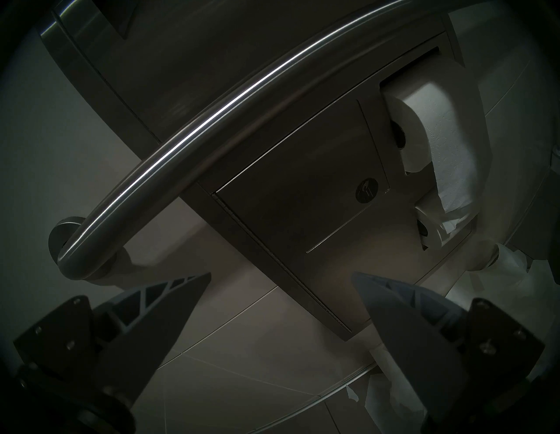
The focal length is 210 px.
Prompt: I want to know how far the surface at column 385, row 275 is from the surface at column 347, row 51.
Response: 38.7 cm

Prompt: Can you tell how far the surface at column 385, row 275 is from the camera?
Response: 40.5 cm

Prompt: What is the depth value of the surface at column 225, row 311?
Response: 32.7 cm

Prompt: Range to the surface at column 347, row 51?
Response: 14.9 cm

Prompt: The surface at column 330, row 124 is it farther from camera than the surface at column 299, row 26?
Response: yes

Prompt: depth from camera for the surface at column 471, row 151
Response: 23.3 cm

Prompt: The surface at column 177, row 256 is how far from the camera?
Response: 26.0 cm

